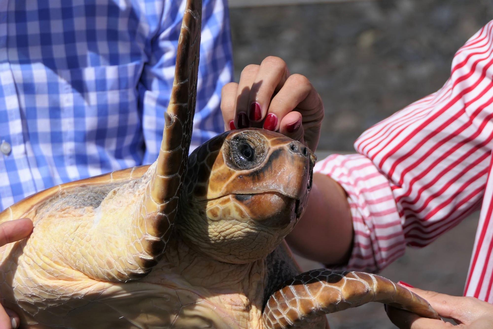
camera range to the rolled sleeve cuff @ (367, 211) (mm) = 723
